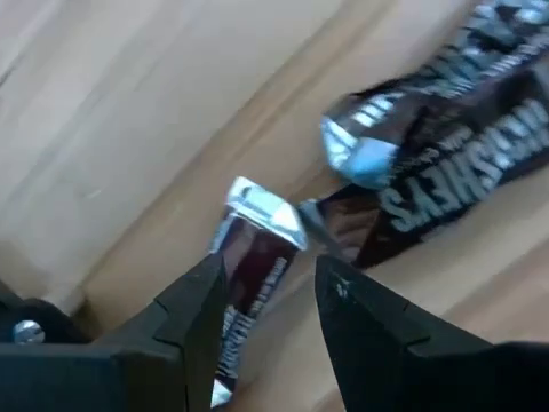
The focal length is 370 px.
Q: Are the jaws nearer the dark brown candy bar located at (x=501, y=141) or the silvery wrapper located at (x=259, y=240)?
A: the silvery wrapper
